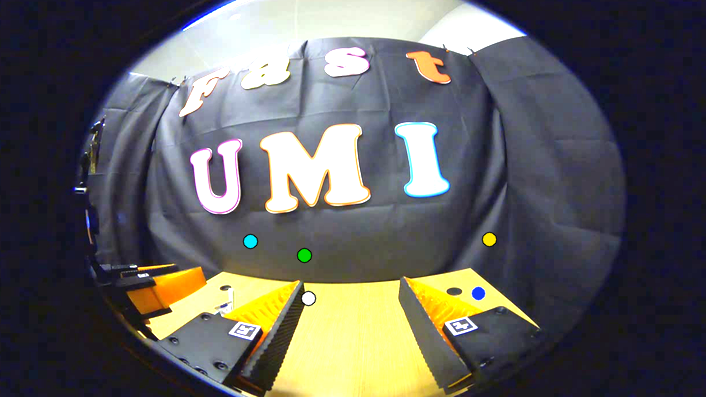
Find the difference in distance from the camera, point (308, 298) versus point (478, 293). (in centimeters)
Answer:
Roughly 12.9 centimeters
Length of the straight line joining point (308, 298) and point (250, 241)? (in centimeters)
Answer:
Roughly 33.2 centimeters
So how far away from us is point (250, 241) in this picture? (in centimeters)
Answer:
Roughly 62.3 centimeters
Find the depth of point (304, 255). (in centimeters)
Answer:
Roughly 64.7 centimeters
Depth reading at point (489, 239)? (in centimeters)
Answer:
Roughly 60.2 centimeters
